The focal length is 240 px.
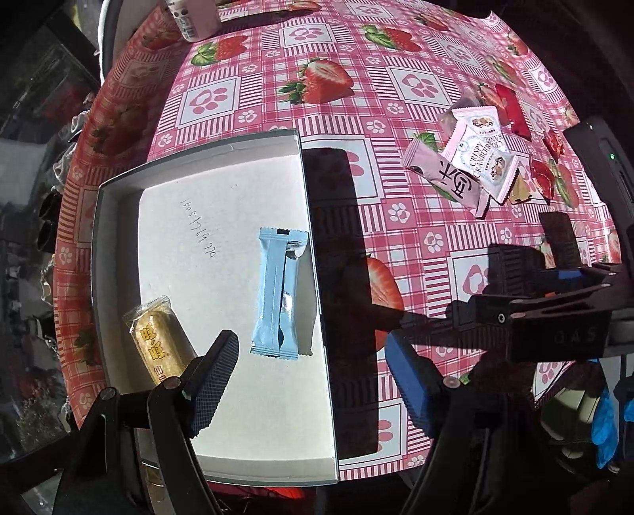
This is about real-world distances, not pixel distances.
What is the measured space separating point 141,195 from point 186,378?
0.743 ft

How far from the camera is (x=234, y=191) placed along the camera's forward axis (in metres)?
0.206

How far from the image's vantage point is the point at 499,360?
19.3cm

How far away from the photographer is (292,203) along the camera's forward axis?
0.671 feet

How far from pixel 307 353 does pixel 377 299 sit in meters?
0.074

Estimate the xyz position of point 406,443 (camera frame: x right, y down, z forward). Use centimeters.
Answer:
(9.5, 17.5, 18.6)

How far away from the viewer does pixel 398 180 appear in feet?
0.684

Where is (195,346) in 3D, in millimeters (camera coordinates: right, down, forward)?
(-105, 70, 195)

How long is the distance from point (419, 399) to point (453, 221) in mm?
193

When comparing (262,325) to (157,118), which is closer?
(262,325)

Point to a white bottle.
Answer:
[194, 20]

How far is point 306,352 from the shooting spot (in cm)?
19.4

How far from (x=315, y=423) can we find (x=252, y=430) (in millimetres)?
60

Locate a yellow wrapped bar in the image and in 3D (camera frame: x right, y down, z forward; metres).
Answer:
(158, 340), at (-0.138, 0.064, 0.181)

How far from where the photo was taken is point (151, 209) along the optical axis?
0.674ft

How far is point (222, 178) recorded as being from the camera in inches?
8.14

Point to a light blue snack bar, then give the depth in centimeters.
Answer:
[279,293], 18.2 centimeters

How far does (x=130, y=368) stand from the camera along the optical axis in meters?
0.191

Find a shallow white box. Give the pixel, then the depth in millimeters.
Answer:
(197,221), 204 millimeters
